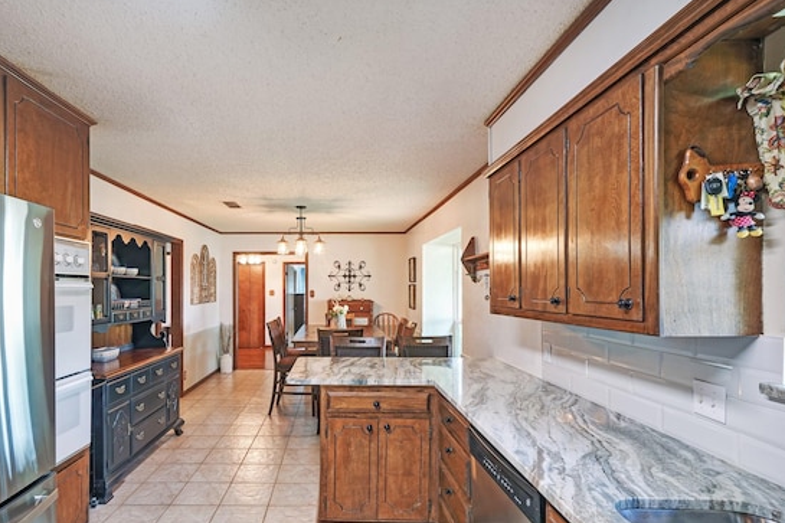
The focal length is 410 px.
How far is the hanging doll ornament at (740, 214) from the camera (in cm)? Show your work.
Edges: (744, 190), (744, 238)
Real size ≈ 12.8 cm
Size in the image = 238 - 190 = 48 px
Depth = focal length * real size / size in the image = 410 * 12.8 / 48 = 109.3 cm
